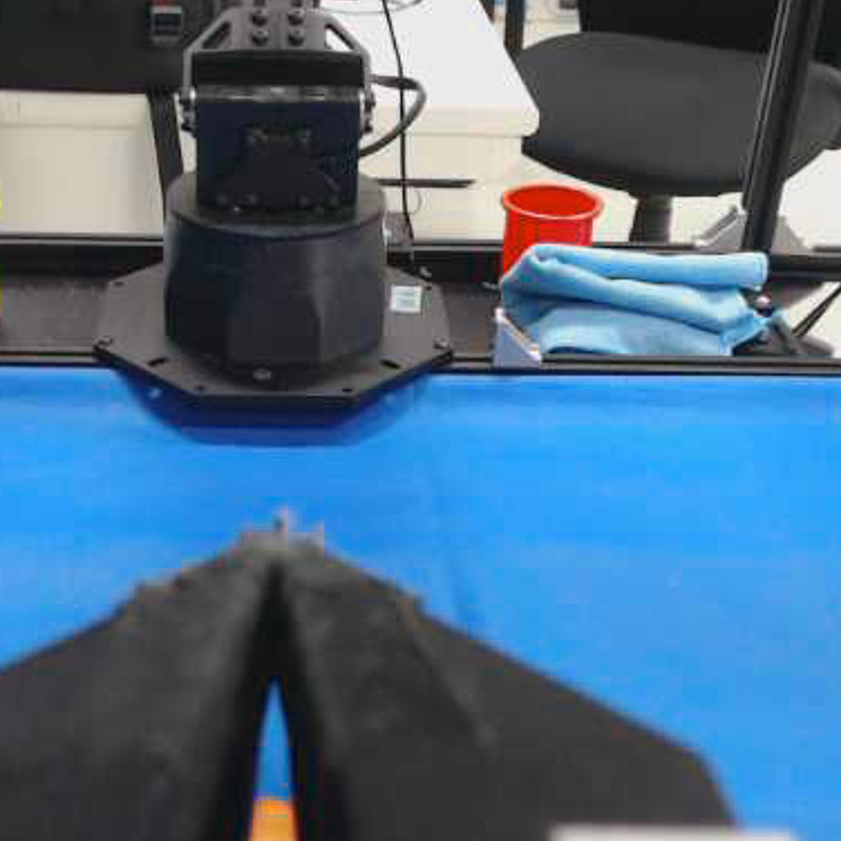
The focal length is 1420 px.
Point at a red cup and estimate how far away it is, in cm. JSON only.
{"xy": [549, 222], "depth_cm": 89.9}
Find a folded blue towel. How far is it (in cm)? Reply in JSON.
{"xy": [627, 298], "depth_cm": 83.8}
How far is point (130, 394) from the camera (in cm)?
74.2
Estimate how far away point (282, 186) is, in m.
0.726
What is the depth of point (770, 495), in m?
0.704
